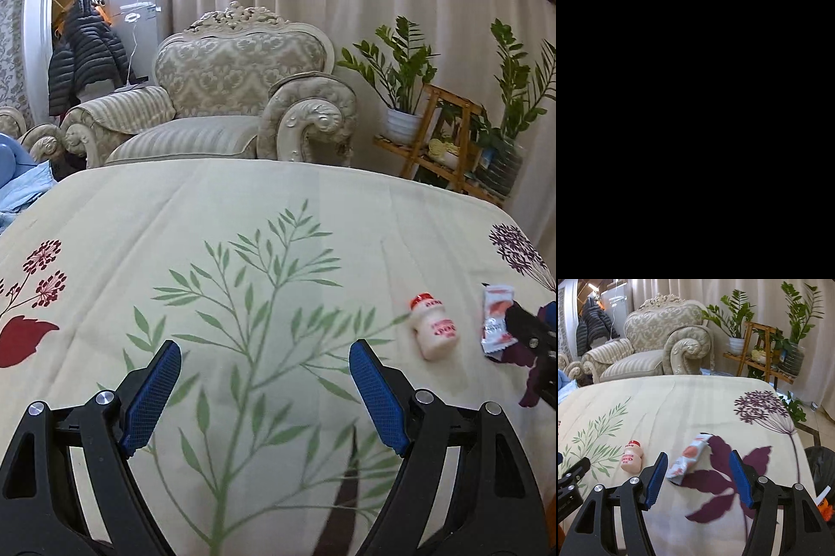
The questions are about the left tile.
Operator: How far off is the flowered tablecloth at pixel (223, 223) from the ornate armchair at pixel (231, 107)?
Robot: 1.333 metres
Operator: Which one's nearer, the small yogurt drink bottle at pixel (434, 331) or the ornate armchair at pixel (231, 107)?
Robot: the small yogurt drink bottle
Operator: From the camera, how far is the spot at pixel (303, 69)?
Robot: 1.071 metres
Operator: Find the distance between the small yogurt drink bottle at pixel (434, 331) and the spot at pixel (101, 81).
Robot: 2.028 metres
Operator: how far between the spot at pixel (232, 290) and the spot at pixel (303, 69)
Robot: 1.438 metres
Operator: distance camera the flowered tablecloth at pixel (223, 223)
Robot: 0.226 metres
